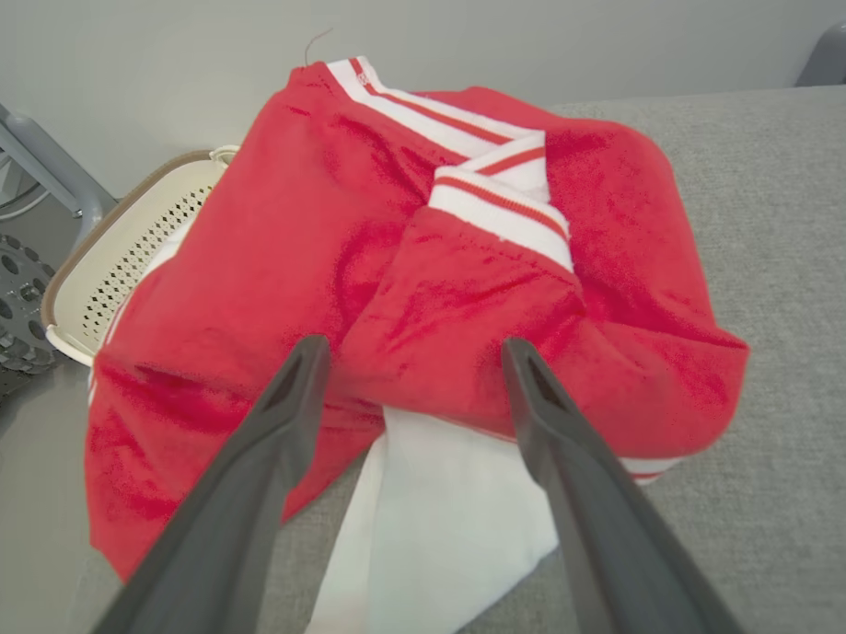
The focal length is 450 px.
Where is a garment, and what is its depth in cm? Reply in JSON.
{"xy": [426, 224], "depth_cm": 12.5}
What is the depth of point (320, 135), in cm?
17.8
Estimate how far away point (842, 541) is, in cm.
11.6
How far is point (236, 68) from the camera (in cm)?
49.6
